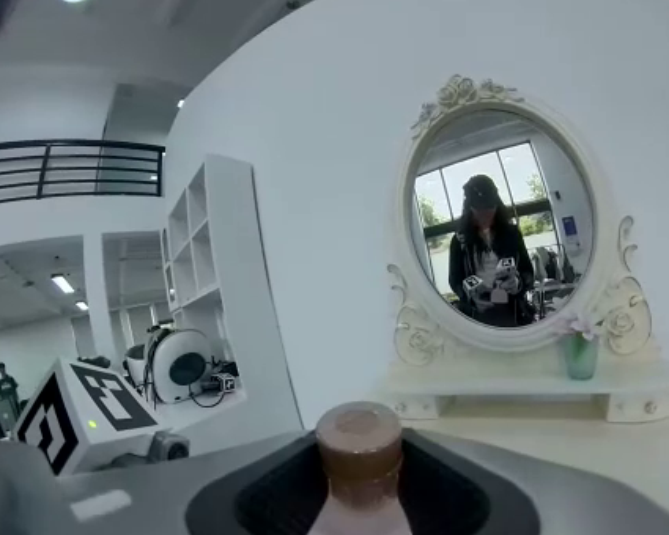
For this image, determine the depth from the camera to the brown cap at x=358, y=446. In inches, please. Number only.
2.9

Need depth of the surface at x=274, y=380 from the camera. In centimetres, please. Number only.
102.5

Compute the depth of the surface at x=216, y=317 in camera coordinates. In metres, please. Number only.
1.568

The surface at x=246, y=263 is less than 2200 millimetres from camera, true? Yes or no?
yes

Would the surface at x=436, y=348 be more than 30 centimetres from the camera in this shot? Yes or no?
yes

